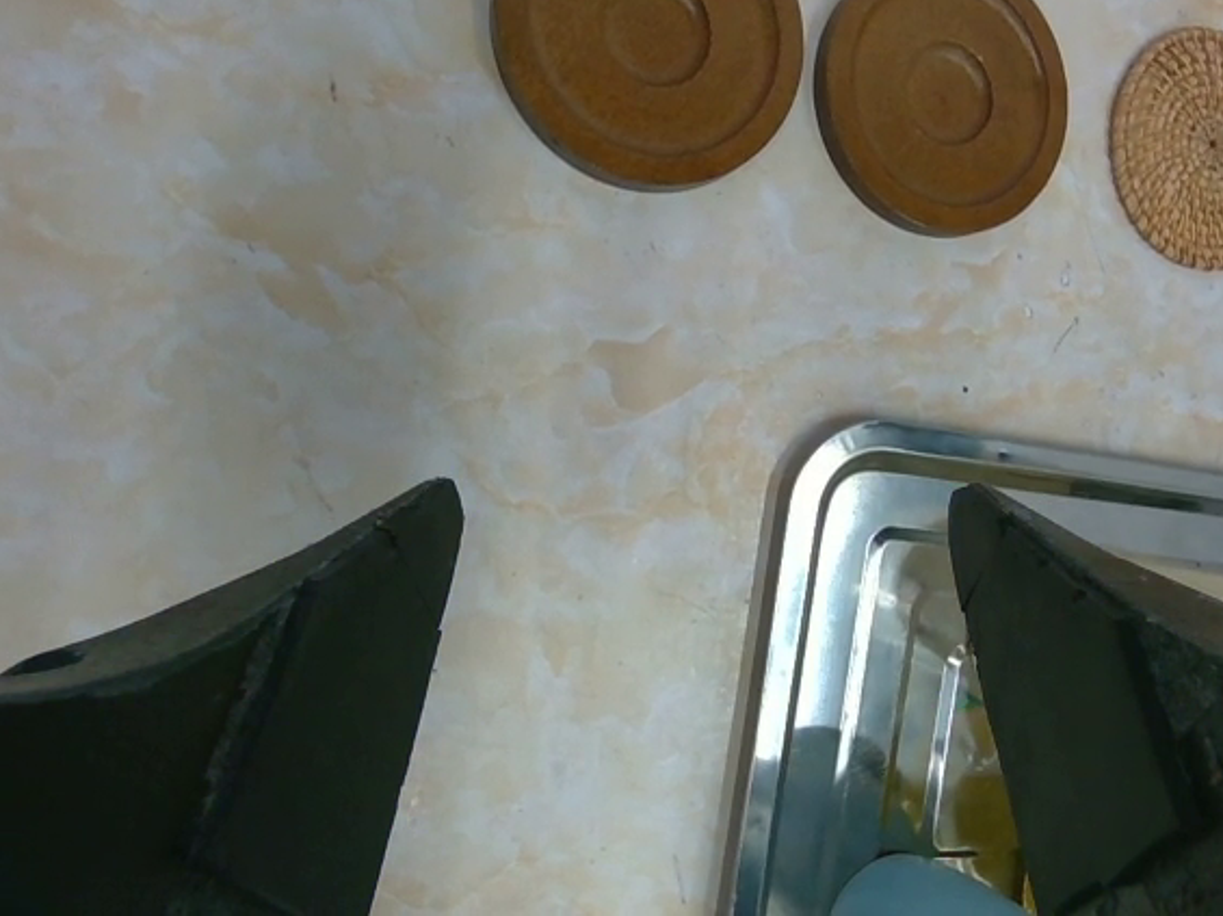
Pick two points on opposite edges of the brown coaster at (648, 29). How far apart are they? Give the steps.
Real size ≈ 10.8 cm
Edges: (494, 32), (801, 32)
Size in pixels = 801 − 494 = 307 px
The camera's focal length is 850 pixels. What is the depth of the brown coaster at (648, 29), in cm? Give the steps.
Distance = focal length × real size ÷ size in pixels = 850 × 10.8 ÷ 307 = 29.9 cm
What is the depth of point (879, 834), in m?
0.334
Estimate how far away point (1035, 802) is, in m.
0.111
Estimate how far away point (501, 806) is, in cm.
28.8
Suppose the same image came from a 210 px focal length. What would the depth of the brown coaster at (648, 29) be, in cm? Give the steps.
Distance = focal length × real size ÷ size in pixels = 210 × 10.8 ÷ 307 = 7.4 cm
